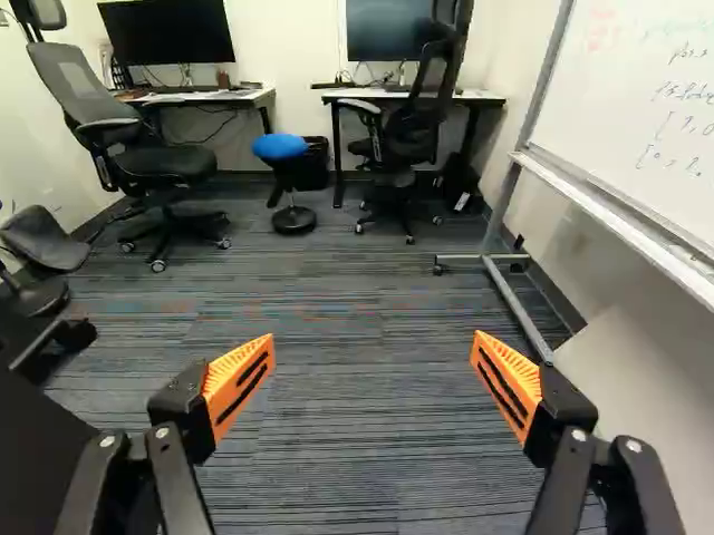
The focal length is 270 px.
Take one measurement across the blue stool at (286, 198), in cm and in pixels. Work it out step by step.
Real size ≈ 60.2 cm
Edges: (279, 134), (290, 233)
Size in the image = sqrt((290 - 279)^2 + (233 - 134)^2) = 100 px
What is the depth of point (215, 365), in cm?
14.3
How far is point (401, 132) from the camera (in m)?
1.448
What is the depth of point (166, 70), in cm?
199.5
